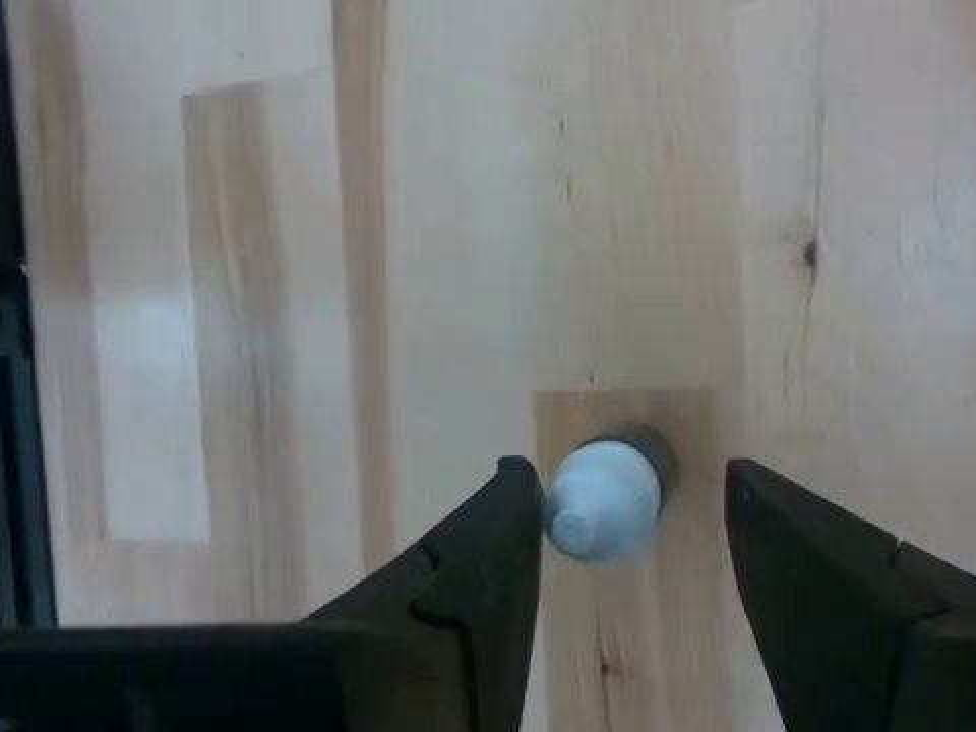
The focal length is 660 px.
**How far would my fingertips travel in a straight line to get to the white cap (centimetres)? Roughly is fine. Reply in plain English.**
It's 2 centimetres.

